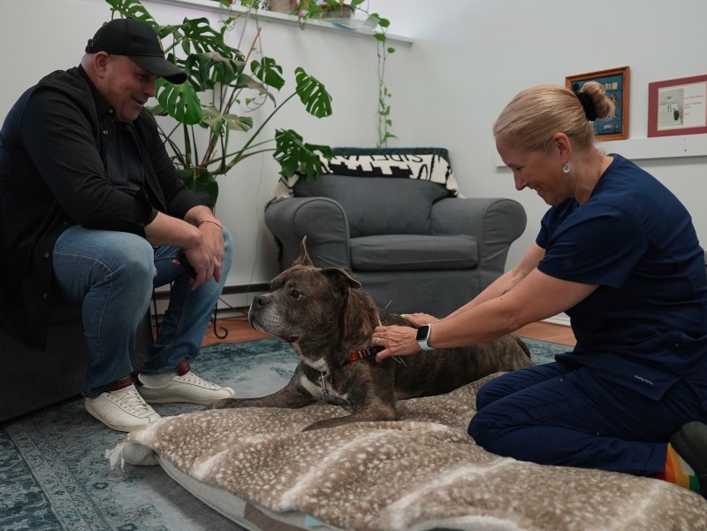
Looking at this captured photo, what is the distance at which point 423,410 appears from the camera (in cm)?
223

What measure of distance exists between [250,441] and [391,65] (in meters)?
4.18

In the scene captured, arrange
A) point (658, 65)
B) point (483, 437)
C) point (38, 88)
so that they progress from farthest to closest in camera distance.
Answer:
point (658, 65) > point (38, 88) > point (483, 437)

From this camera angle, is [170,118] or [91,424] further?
[170,118]

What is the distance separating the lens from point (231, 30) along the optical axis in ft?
14.5

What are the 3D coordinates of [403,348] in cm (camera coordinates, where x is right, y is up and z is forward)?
(13, -22, 186)

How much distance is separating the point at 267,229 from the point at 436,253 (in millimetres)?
1411

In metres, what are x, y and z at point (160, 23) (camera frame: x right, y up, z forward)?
(-1.19, 1.49, 4.26)

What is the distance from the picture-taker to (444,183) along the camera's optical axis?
15.5 feet

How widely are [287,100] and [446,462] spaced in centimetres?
343

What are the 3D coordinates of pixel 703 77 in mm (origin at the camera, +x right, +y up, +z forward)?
(1858, 998, 3689)

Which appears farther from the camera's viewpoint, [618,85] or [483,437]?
[618,85]

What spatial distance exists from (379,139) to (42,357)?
3.48 meters

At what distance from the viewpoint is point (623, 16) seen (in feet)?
13.3

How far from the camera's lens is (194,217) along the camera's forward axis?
2.66m

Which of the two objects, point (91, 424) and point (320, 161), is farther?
point (320, 161)

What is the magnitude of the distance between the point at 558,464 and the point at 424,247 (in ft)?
7.55

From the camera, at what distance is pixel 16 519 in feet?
5.24

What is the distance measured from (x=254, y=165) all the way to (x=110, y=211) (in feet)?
8.51

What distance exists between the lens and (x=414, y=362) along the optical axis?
89.5 inches

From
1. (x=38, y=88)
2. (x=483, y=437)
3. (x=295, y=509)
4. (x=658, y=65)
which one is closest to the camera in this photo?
(x=295, y=509)

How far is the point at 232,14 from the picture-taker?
451 centimetres

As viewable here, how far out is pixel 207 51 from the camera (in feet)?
12.7
